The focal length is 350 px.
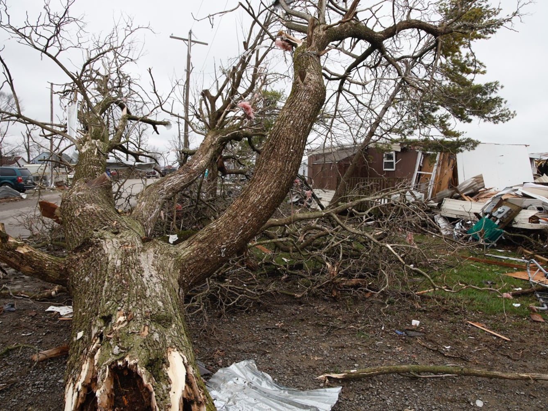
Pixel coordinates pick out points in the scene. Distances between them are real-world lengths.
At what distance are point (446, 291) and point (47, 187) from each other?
6187mm

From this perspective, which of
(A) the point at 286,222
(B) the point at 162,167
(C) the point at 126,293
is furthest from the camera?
(B) the point at 162,167

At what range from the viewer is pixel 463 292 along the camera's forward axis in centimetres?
528

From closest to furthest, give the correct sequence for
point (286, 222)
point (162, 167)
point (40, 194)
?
point (286, 222) < point (40, 194) < point (162, 167)

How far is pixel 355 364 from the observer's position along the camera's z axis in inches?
125

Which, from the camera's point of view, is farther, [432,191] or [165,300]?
[432,191]

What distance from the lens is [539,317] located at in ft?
14.6

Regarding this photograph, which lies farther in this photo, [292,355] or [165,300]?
[292,355]

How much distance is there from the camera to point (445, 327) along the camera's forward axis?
4.05m

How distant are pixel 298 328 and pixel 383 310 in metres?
1.19

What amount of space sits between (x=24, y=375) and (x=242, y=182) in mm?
5001

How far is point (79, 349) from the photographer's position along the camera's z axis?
2.14m

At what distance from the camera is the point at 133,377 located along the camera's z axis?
1.96 metres

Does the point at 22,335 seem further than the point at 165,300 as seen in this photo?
Yes

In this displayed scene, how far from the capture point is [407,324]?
4099 millimetres

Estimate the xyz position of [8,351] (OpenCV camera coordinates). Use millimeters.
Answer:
(-2435, 1338, 3215)

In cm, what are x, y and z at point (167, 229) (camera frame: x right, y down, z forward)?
(-192, 43, 634)

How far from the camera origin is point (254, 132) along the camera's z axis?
5196 millimetres

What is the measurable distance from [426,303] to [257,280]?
233 centimetres

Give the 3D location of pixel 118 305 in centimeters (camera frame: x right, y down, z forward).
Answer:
(-104, 67, 235)

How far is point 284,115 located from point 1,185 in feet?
72.5

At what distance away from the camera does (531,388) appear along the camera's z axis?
9.36ft

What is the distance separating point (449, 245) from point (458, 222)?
229 inches
